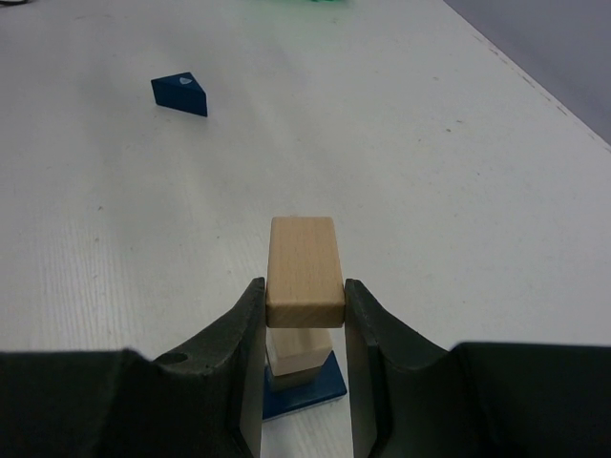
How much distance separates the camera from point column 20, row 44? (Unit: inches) I'd estimate 16.4 in.
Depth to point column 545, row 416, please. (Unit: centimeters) I'd estimate 3.1 cm.
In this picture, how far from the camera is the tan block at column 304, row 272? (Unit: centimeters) Roughly 14.9 cm from the viewpoint.
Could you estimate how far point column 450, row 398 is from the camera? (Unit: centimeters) Close to 4.2 cm.
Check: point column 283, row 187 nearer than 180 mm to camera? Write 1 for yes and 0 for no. 0
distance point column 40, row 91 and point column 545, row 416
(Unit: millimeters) Approximately 480 mm.
